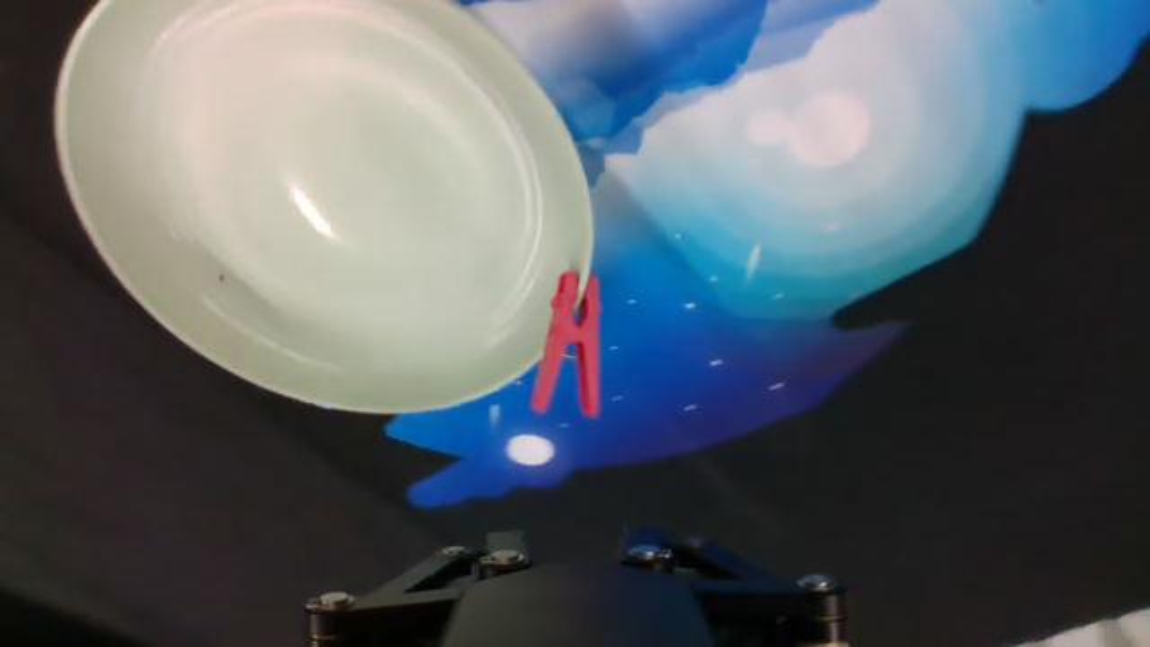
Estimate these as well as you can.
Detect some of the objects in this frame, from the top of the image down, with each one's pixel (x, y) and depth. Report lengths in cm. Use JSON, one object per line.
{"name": "white plate", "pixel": [363, 205], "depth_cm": 33.1}
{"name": "red clothespin", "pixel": [574, 324], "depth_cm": 32.1}

